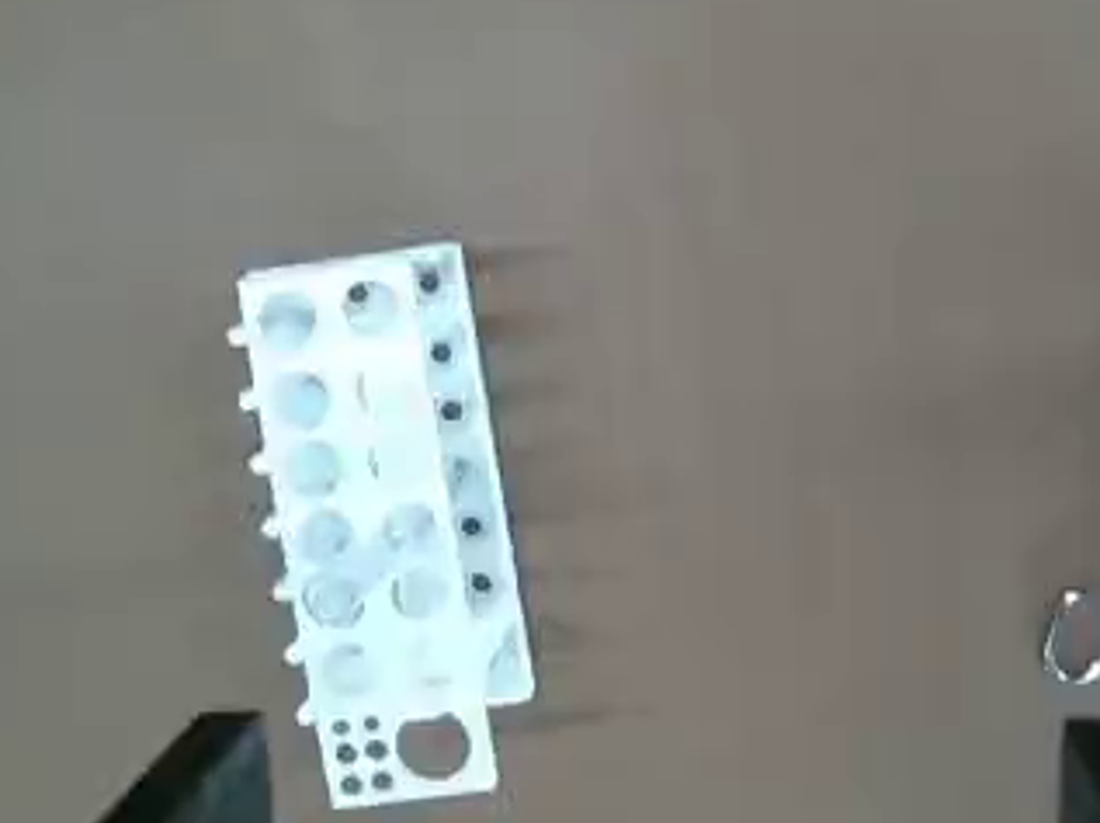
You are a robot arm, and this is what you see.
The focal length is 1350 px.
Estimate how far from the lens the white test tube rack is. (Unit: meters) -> 0.543 metres
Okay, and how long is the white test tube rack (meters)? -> 0.222 metres
